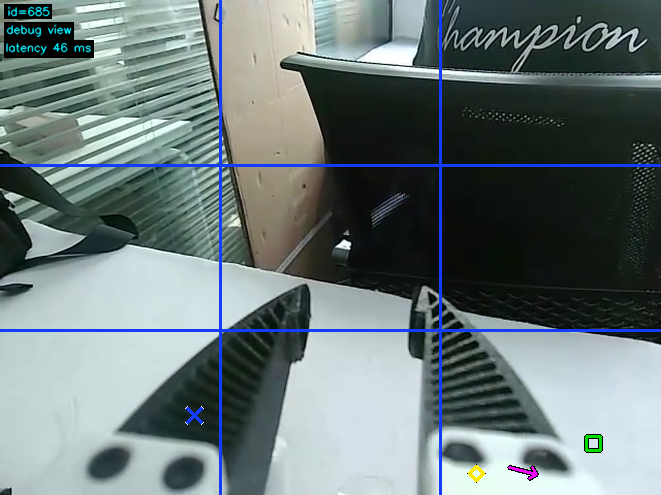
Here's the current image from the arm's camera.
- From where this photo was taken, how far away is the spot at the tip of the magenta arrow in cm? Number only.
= 7.2
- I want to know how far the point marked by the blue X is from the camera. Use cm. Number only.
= 9.0
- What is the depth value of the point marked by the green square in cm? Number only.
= 31.7
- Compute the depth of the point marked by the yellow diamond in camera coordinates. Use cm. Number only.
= 7.2
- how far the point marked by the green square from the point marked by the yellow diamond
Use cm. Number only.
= 30.4
